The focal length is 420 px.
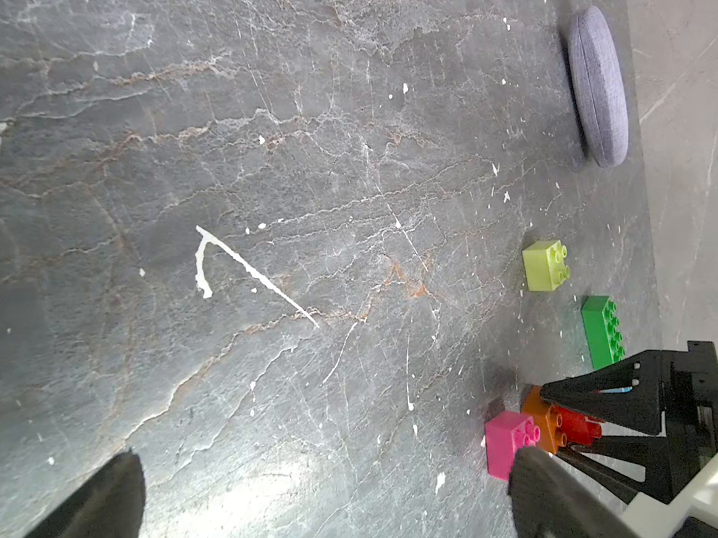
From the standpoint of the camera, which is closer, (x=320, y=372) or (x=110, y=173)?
(x=110, y=173)

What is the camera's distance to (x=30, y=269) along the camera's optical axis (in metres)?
0.113

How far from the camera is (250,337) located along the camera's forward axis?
6.47 inches

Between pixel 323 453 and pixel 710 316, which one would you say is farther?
pixel 710 316

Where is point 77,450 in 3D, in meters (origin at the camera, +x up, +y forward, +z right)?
(-0.050, 0.121, -0.084)

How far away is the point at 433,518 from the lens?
246 mm

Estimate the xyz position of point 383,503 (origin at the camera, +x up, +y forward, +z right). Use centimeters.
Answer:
(-10.9, 21.6, 1.1)

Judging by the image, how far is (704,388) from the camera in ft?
0.835

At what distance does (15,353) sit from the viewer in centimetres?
11.0

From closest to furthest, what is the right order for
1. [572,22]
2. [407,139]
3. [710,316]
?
[407,139], [572,22], [710,316]

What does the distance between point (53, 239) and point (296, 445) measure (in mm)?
118

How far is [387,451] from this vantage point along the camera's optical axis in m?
0.220

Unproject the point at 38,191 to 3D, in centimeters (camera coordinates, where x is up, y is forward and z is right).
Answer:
(2.2, 11.4, -9.5)

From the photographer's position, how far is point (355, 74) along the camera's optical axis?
214 mm

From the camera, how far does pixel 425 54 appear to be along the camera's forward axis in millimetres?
261

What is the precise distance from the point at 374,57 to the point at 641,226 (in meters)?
0.594

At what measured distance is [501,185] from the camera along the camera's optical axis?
1.075ft

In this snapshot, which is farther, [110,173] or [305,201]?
[305,201]

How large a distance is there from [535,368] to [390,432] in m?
0.181

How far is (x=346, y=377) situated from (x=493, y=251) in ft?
0.540

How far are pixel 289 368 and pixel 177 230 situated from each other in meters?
0.072

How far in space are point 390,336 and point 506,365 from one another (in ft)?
0.436

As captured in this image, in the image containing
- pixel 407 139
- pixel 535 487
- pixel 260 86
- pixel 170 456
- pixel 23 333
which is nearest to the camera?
pixel 535 487
